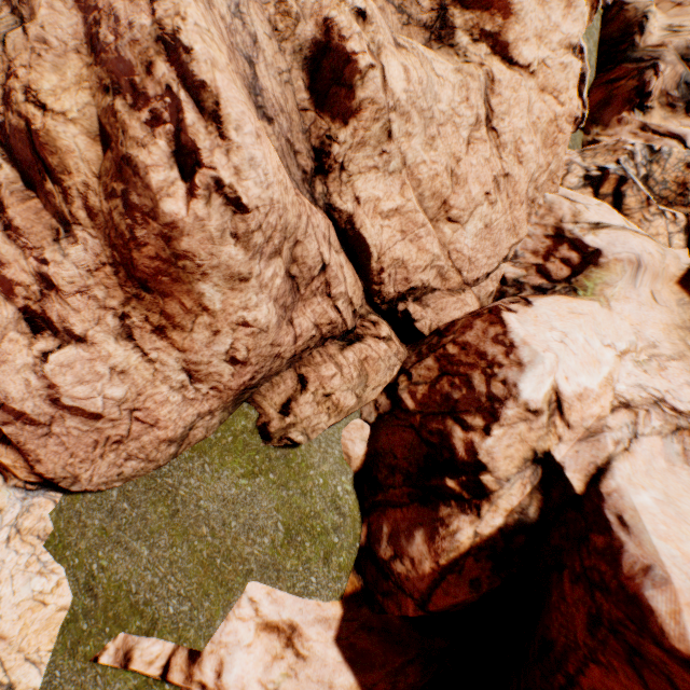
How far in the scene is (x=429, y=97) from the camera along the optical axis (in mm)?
5812

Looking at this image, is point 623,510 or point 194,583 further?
point 194,583

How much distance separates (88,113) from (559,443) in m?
7.85

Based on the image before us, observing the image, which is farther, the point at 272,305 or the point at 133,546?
the point at 133,546

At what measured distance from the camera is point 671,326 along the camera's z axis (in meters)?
7.23

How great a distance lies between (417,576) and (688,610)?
10.3ft

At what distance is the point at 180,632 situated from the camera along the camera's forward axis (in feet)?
18.3

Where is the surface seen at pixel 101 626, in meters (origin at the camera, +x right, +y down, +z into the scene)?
(-3.99, 4.62, 5.66)

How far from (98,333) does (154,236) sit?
173 cm

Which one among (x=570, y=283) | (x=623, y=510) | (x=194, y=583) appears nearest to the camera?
(x=623, y=510)

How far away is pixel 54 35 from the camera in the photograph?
13.8ft

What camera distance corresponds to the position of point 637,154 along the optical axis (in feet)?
28.2

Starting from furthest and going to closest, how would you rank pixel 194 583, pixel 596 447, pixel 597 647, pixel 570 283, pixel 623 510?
pixel 570 283 > pixel 194 583 > pixel 596 447 > pixel 623 510 > pixel 597 647

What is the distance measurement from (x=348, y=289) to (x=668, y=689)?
594cm

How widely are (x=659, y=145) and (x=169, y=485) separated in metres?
13.8

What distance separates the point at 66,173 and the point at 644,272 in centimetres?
1018

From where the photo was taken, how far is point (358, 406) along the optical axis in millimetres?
6598

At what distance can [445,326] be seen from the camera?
22.8 feet

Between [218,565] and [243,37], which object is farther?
[218,565]

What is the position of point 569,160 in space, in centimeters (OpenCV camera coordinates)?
(569, -468, 873)

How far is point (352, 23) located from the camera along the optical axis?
4.84 meters

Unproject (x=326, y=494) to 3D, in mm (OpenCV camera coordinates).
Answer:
(-338, 2678, 6188)

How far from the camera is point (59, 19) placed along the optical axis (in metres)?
4.24
